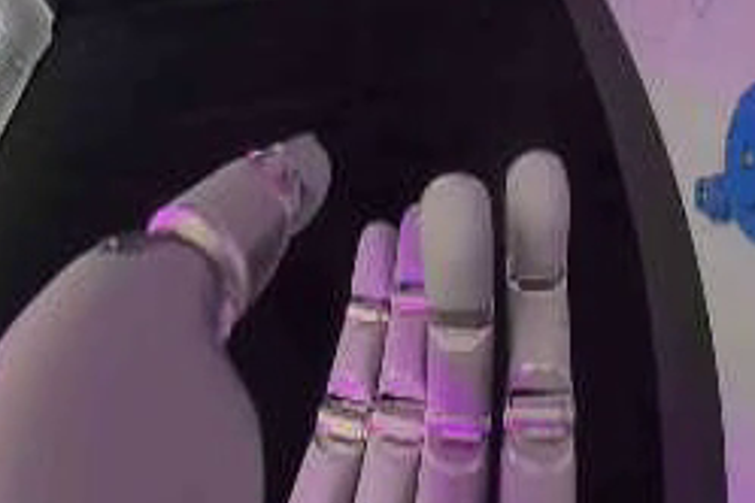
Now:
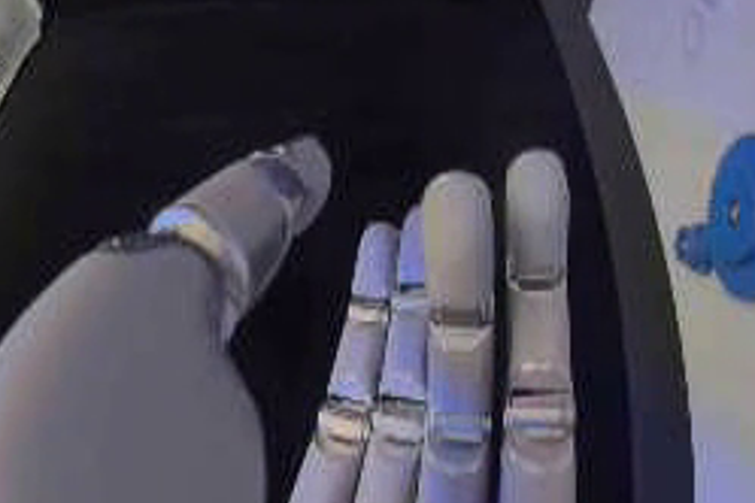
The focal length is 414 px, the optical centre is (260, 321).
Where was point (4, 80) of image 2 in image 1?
[18, 83]
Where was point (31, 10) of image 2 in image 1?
[43, 13]
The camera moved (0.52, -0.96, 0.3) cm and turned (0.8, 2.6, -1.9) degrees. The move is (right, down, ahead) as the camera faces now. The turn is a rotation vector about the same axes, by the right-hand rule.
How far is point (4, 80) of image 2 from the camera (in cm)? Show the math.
Same point in image 1: (18, 83)
Lens distortion: too large to triangulate
Depth ≈ 119.4 cm
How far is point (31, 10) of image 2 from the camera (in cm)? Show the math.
Same point in image 1: (43, 13)
Lens distortion: too large to triangulate
Depth ≈ 125.0 cm
